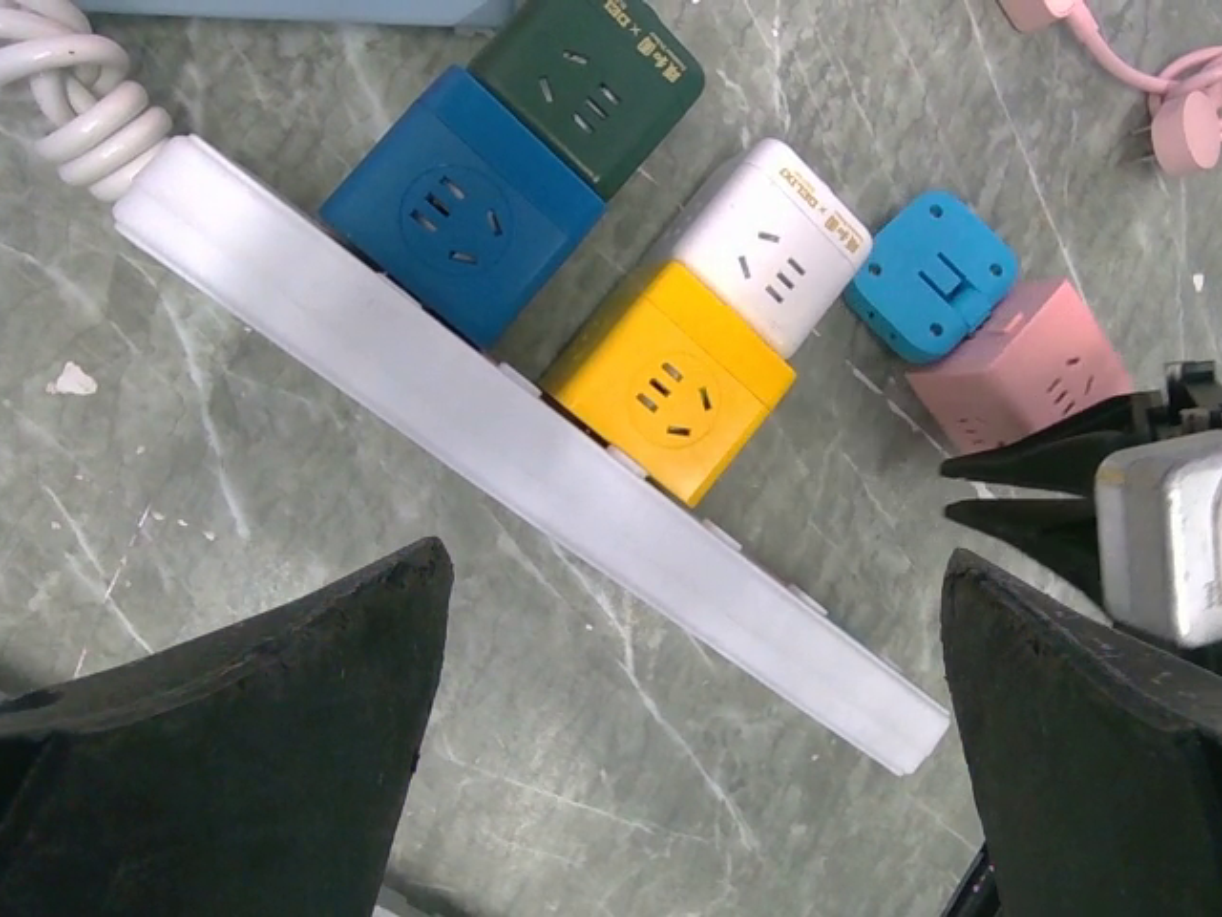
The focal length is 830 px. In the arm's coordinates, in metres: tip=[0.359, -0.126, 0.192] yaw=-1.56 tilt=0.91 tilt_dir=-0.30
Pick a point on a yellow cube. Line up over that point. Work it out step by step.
Yellow cube: at (667, 377)
Going straight down, the gripper lands at: (583, 509)
Offset right in the image ≈ 0.030 m
Offset up in the image ≈ 0.041 m
Image right, in the arm's axes = (cos(yaw), sin(yaw)) = (cos(-1.56), sin(-1.56)) = (0.011, -1.000)
Image up, in the arm's axes = (-sin(yaw), cos(yaw)) = (1.000, 0.011)
Move = offset right × image right + offset up × image up = 0.030 × (0.011, -1.000) + 0.041 × (1.000, 0.011) = (0.041, -0.030) m
Goal = tip + move = (0.359, -0.126) + (0.041, -0.030) = (0.400, -0.156) m
Length of the move = √(0.041² + (-0.030)²) = 0.051 m
Lined up to begin with (within 0.02 m)? 0.051 ≥ 0.02, so no
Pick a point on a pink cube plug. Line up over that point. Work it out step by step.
Pink cube plug: at (1037, 367)
Going straight down, the gripper lands at: (583, 509)
Offset right in the image ≈ 0.186 m
Offset up in the image ≈ 0.050 m
Image right, in the arm's axes = (cos(yaw), sin(yaw)) = (cos(-1.56), sin(-1.56)) = (0.011, -1.000)
Image up, in the arm's axes = (-sin(yaw), cos(yaw)) = (1.000, 0.011)
Move = offset right × image right + offset up × image up = 0.186 × (0.011, -1.000) + 0.050 × (1.000, 0.011) = (0.052, -0.185) m
Goal = tip + move = (0.359, -0.126) + (0.052, -0.185) = (0.411, -0.311) m
Length of the move = √(0.052² + (-0.185)²) = 0.192 m
Lined up to begin with (within 0.02 m)? 0.192 ≥ 0.02, so no
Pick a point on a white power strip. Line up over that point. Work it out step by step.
White power strip: at (199, 214)
Going straight down, the gripper lands at: (583, 509)
Offset right in the image ≈ -0.096 m
Offset up in the image ≈ 0.075 m
Image right, in the arm's axes = (cos(yaw), sin(yaw)) = (cos(-1.56), sin(-1.56)) = (0.011, -1.000)
Image up, in the arm's axes = (-sin(yaw), cos(yaw)) = (1.000, 0.011)
Move = offset right × image right + offset up × image up = -0.096 × (0.011, -1.000) + 0.075 × (1.000, 0.011) = (0.074, 0.097) m
Goal = tip + move = (0.359, -0.126) + (0.074, 0.097) = (0.433, -0.029) m
Length of the move = √(0.074² + 0.097²) = 0.122 m
Lined up to begin with (within 0.02 m)? 0.122 ≥ 0.02, so no
